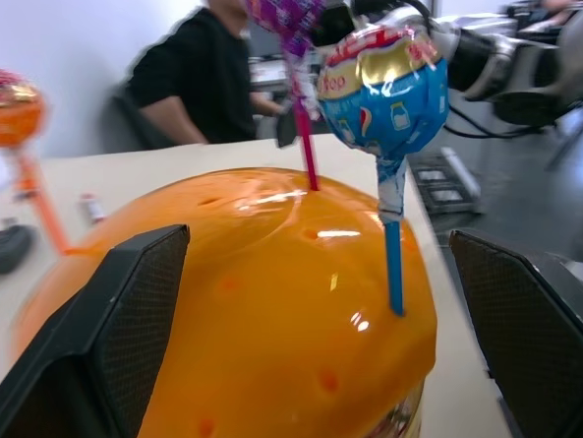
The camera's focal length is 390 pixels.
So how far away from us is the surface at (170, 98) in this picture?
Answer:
35.6 inches
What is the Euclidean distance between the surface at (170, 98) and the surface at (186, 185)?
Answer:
31.7 inches
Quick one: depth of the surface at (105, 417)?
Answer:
2.4 inches
